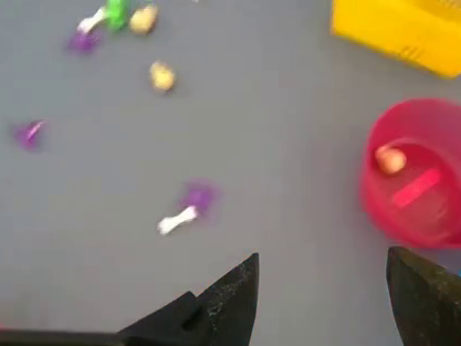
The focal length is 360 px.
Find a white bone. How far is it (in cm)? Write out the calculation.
Pixel: (169, 222)
Edge pixels: (158, 230), (195, 210)
Size in the image = sqrt((195 - 158)**2 + (230 - 210)**2) = 42 px
Real size ~ 3.0 cm
Distance from the camera = focal length * real size / size in the image = 360 * 3.0 / 42 = 25.7 cm
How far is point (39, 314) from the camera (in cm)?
22.8
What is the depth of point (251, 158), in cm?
28.6
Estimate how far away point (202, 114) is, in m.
0.294
